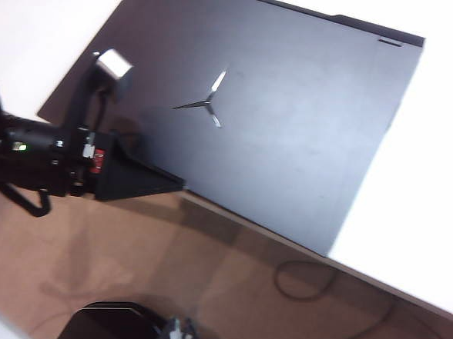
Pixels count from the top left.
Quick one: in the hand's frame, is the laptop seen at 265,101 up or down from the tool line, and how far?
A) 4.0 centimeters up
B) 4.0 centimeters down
B) 4.0 centimeters down
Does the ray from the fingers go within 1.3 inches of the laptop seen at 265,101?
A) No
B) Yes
A) No
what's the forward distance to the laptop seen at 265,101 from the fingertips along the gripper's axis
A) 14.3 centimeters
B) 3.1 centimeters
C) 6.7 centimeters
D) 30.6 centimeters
D) 30.6 centimeters
